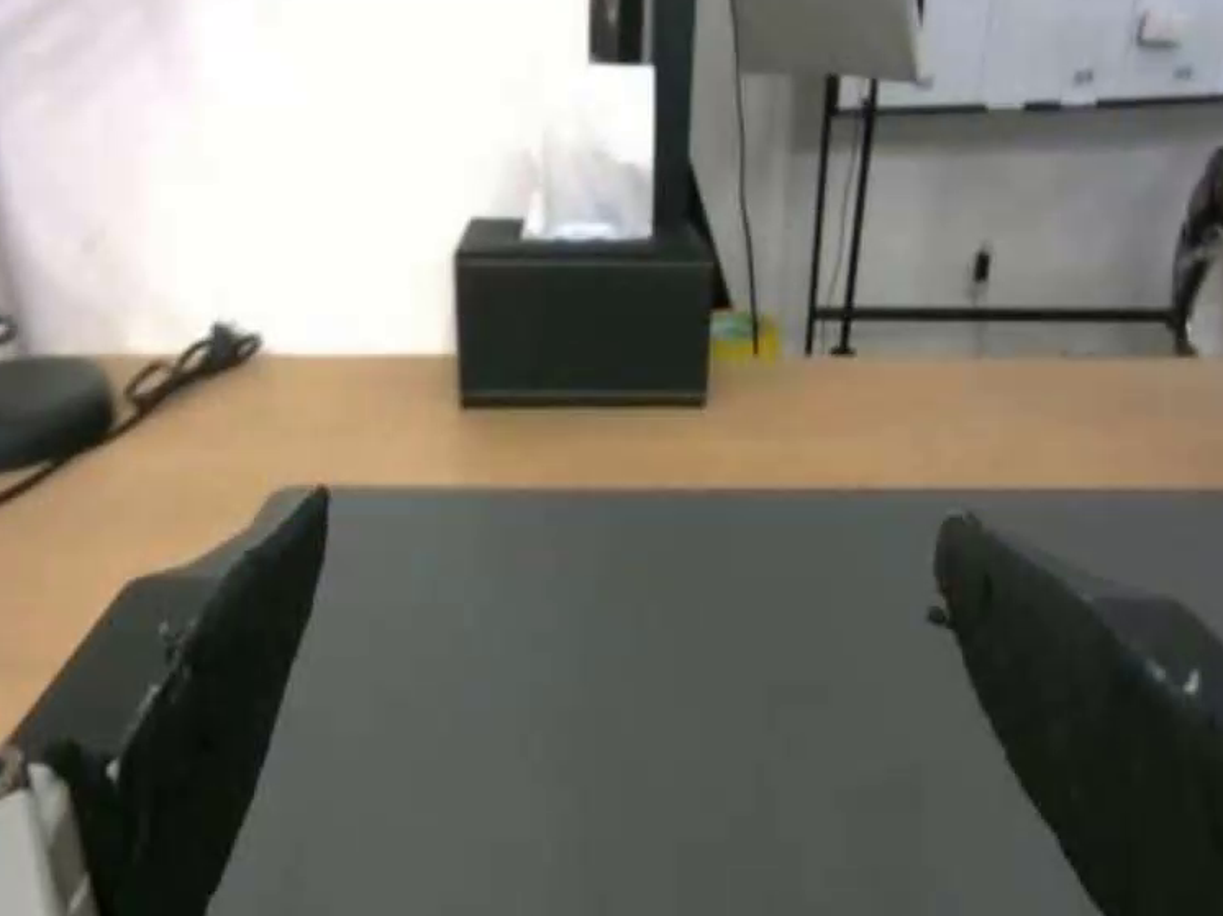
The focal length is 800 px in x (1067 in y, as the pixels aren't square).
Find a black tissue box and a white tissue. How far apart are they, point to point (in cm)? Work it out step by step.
Black tissue box: at (566, 321), depth ≈ 61.7 cm
White tissue: at (599, 133), depth ≈ 62.4 cm
Gap across the image ≈ 11.5 cm
Depth gap = 62.4 − 61.7 = 0.7 cm
Distance = √(gap across the image² + depth gap²) = √(11.5² + 0.7²) = 11.5 cm
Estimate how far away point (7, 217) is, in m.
0.710
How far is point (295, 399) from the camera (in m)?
0.662
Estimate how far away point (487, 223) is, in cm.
68.3
